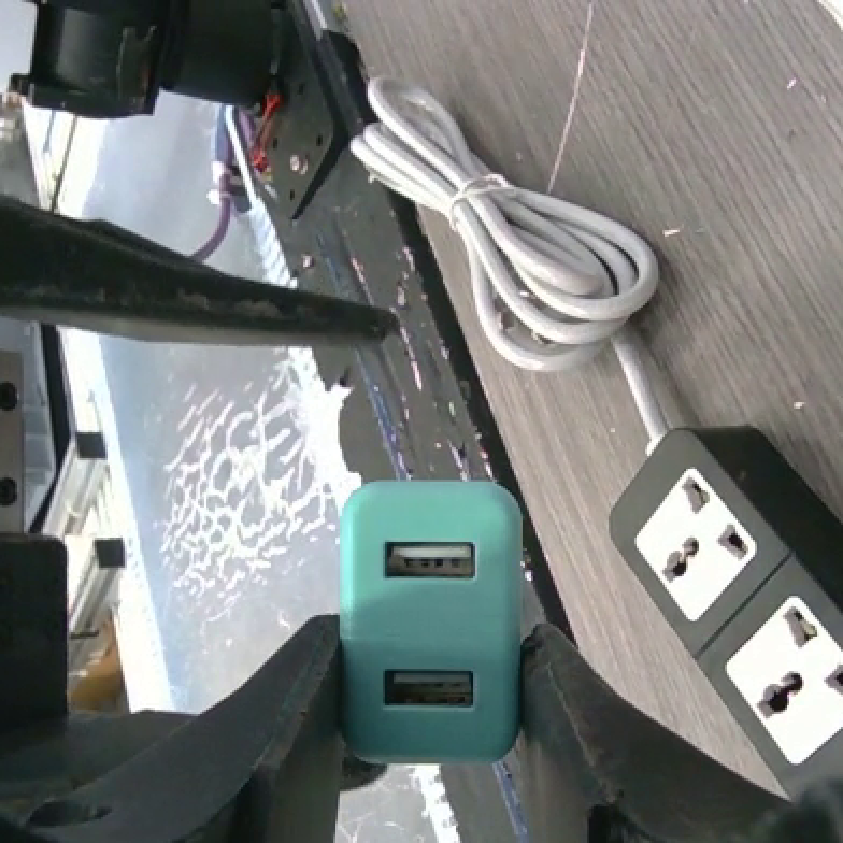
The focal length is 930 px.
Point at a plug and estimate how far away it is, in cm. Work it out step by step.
Position in the image: (431, 532)
Endpoints: (432, 482), (432, 760)
Apparent span = 760 - 482 = 278 px
Physical span ≈ 3.8 cm
Distance from the camera = focal length × physical span / apparent span = 930 × 3.8 / 278 = 12.7 cm
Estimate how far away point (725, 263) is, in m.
0.295
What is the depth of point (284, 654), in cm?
12.5
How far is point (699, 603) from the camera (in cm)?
27.2
